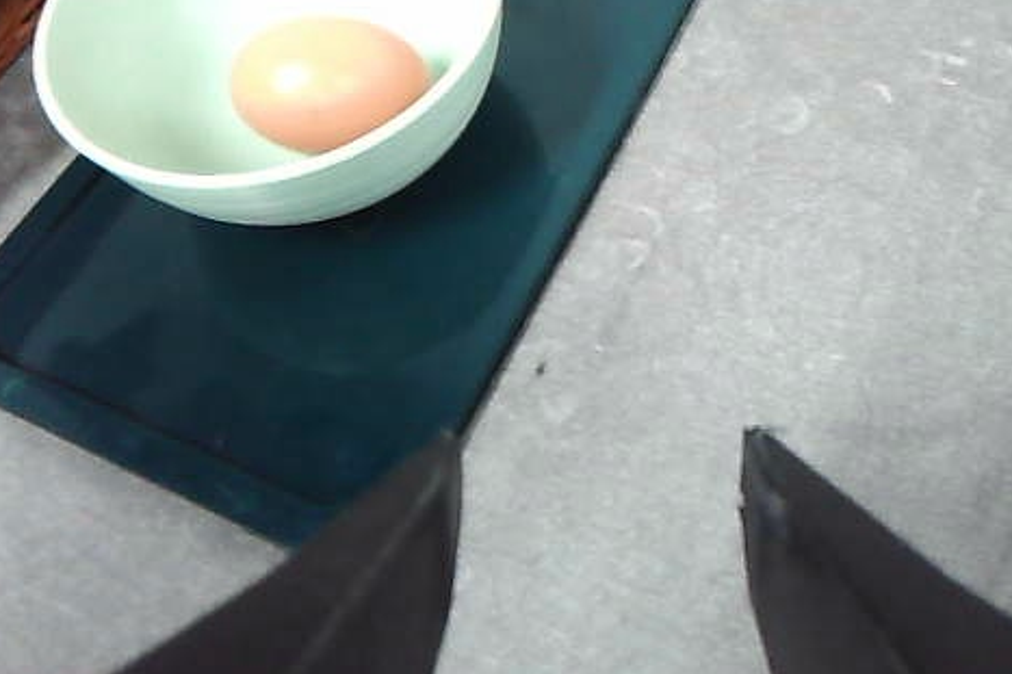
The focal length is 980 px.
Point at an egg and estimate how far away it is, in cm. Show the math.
Pixel: (315, 81)
Edge pixels: (244, 116), (399, 39)
Size in pixels = sqrt((399 - 244)^2 + (116 - 39)^2) = 173 px
Physical size: about 5.2 cm
Distance from the camera = focal length * physical size / size in pixels = 980 * 5.2 / 173 = 29.5 cm
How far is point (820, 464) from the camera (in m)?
0.260
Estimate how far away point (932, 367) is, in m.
0.271
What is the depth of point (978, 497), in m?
0.252
